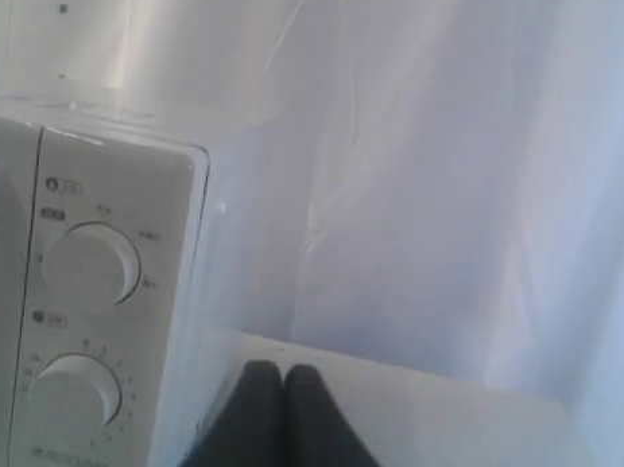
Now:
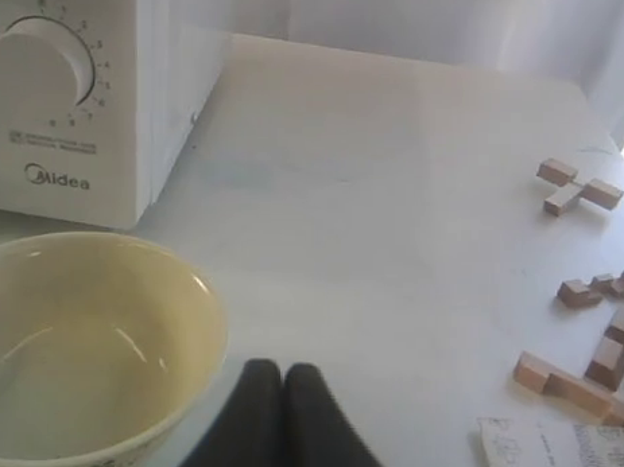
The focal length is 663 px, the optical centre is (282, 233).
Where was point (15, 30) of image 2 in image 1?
[58, 365]
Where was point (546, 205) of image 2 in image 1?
out of view
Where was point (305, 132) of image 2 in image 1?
hidden
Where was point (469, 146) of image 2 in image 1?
[462, 465]
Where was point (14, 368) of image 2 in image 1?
out of view
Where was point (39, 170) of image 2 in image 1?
out of view
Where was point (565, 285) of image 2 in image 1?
out of view
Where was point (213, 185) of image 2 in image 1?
out of view
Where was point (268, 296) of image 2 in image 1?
out of view
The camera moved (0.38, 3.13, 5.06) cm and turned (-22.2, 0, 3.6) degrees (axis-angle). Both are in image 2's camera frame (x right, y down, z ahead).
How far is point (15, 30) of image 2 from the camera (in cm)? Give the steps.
Same point in image 1: (58, 365)
Lens distortion: small
Corrected for the turn = (58, 365) rotated by (22.2, 0, -3.6) degrees = (60, 119)
Disparity in y = 119 - 30 = 89 px
Pixels from centre = 119 - 233 = -114 px
Depth = (focal length * move down - pixels from centre * move ahead) / disparity = (663 * 3.13 - (-114) * 5.06) / 89 = (2075.19 - (-576.84)) / 89 = 2652.03 / 89 = 29.8 cm
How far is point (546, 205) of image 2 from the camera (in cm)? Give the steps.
Same point in image 1: out of view, so can't triangulate
Depth by eye ≈ 47.7 cm
